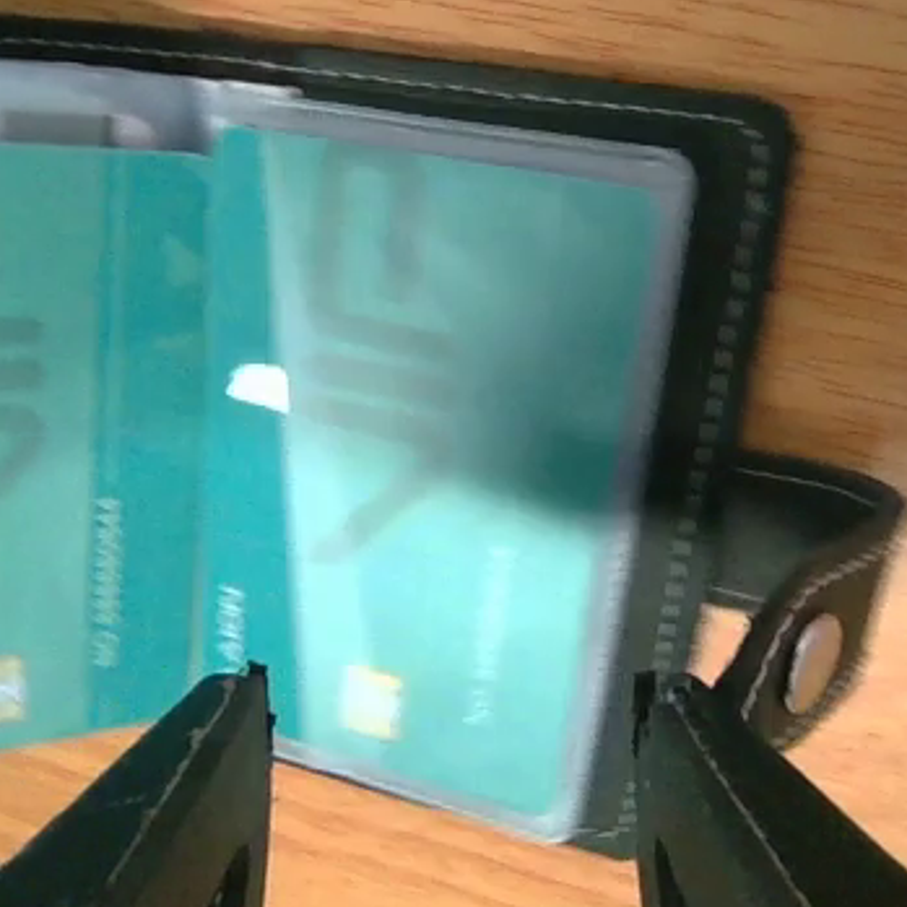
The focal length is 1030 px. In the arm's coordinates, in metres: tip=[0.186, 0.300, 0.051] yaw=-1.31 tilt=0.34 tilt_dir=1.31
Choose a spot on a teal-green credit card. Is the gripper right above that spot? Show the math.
Teal-green credit card: pixel (443, 302)
Going straight down, the gripper lands at: (534, 562)
Error right in the picture ≈ -0.011 m
Error up in the picture ≈ 0.032 m
Picture right, in the arm's axes = (cos(yaw), sin(yaw)) = (cos(-1.31), sin(-1.31)) = (0.258, -0.966)
Picture up, in the arm's axes = (-sin(yaw), cos(yaw)) = (0.966, 0.258)
Move = error right × picture right + error up × picture up = -0.011 × (0.258, -0.966) + 0.032 × (0.966, 0.258) = (0.028, 0.019) m
New position = tip + move = (0.186, 0.300) + (0.028, 0.019) = (0.214, 0.319) m
Length of the move = √(0.028² + 0.019²) = 0.034 m
Lined up (within 0.02 m)? 0.034 ≥ 0.02, so no
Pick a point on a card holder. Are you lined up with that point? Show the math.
Card holder: pixel (773, 536)
Going straight down, the gripper lands at: (534, 562)
Error right in the picture ≈ 0.028 m
Error up in the picture ≈ 0.004 m
Picture right, in the arm's axes = (cos(yaw), sin(yaw)) = (cos(-1.31), sin(-1.31)) = (0.258, -0.966)
Picture up, in the arm's axes = (-sin(yaw), cos(yaw)) = (0.966, 0.258)
Move = error right × picture right + error up × picture up = 0.028 × (0.258, -0.966) + 0.004 × (0.966, 0.258) = (0.011, -0.026) m
New position = tip + move = (0.186, 0.300) + (0.011, -0.026) = (0.197, 0.274) m
Length of the move = √(0.011² + (-0.026)²) = 0.028 m
Lined up (within 0.02 m)? 0.028 ≥ 0.02, so no
